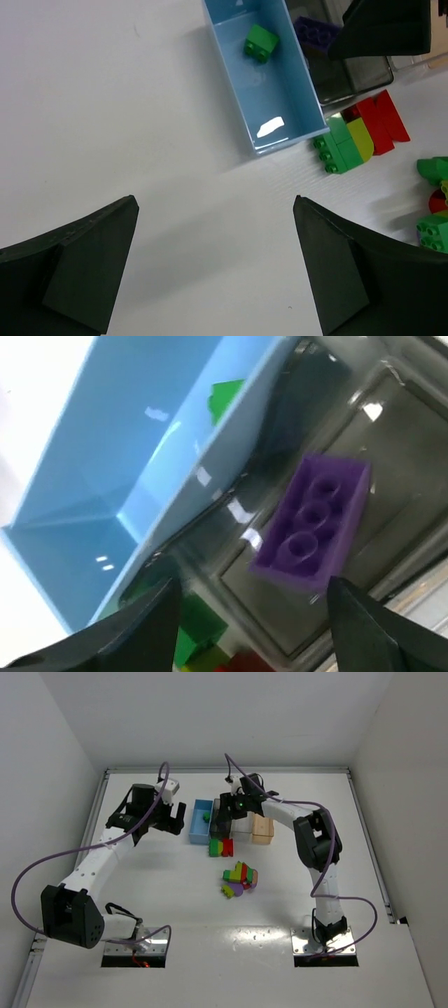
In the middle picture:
is the purple lego at pixel [314, 520] on the gripper's right side
Answer: Yes.
How far is the purple lego at pixel [314, 520] in front of your fingers, counting only the gripper's forward direction (mm)?
Answer: 32
Find the distance between the dark grey bin at pixel [435, 463] and the camera. I need it in mm.
Answer: 168
